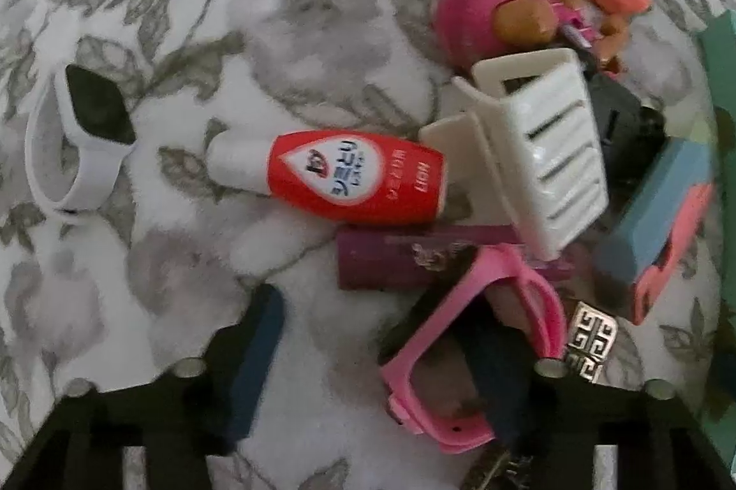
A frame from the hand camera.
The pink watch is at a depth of 9.7 cm.
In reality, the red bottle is 2.6 cm wide.
